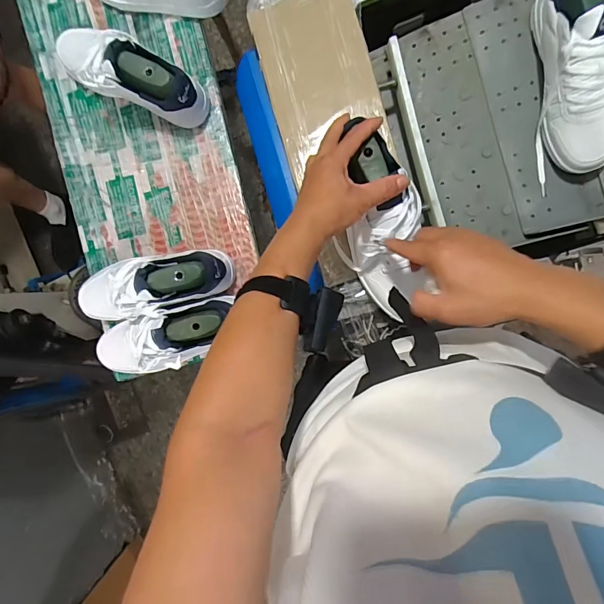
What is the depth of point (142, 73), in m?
0.61
